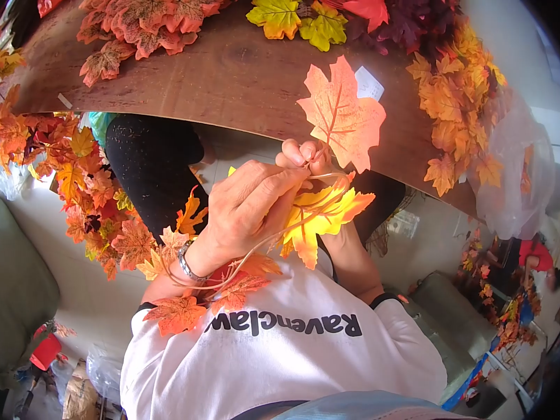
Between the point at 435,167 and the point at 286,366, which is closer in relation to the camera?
the point at 286,366

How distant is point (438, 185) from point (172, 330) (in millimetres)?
563

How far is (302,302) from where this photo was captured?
0.245 metres

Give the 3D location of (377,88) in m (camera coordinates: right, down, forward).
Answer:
(0.191, -0.231, 0.337)

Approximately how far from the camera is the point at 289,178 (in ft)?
0.569

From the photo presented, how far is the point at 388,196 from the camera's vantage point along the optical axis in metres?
0.461

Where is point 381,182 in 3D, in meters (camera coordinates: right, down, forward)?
(0.223, -0.060, 0.434)

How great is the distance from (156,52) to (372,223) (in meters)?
0.550

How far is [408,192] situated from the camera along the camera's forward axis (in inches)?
37.64

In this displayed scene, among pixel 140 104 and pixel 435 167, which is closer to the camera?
pixel 140 104

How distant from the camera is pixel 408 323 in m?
0.219

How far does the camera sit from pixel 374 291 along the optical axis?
356mm

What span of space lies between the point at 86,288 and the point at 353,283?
126.4 centimetres

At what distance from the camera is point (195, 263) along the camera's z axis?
23.5cm

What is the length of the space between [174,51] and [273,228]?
1.015ft

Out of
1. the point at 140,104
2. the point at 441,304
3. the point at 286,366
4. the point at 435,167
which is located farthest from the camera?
the point at 441,304

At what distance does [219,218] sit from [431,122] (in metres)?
0.519

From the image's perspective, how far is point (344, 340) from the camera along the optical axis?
0.648ft

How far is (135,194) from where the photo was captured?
291 mm

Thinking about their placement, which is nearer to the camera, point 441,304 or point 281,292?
point 281,292

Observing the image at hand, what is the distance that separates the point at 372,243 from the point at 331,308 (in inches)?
34.65

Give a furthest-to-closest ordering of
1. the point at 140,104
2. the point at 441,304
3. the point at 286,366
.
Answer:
the point at 441,304, the point at 140,104, the point at 286,366

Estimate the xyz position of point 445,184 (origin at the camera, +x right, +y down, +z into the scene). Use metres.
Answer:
(0.383, -0.057, 0.386)
